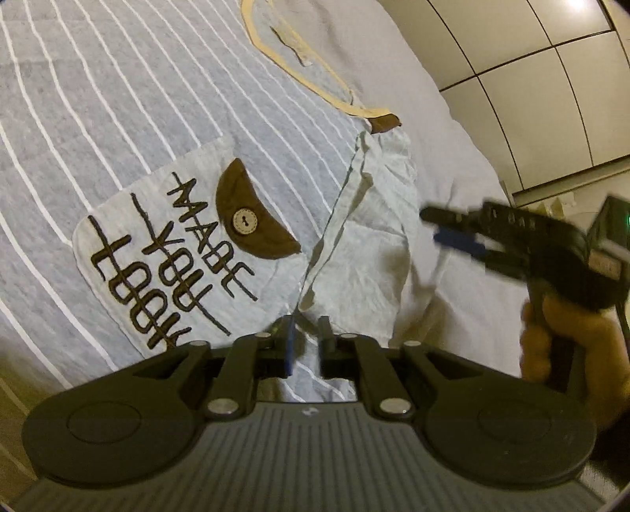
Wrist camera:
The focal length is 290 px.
Query: Let me know the depth of the spot at pixel (432, 46).
Result: Around 1.15 m.
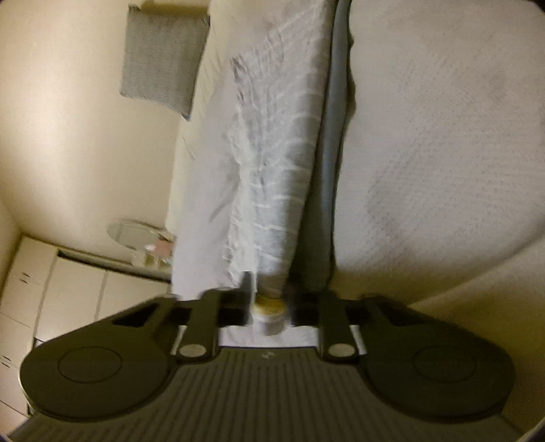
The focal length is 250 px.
Query: Let me know the depth of the spot at pixel (78, 169).
Result: Around 0.93 m.
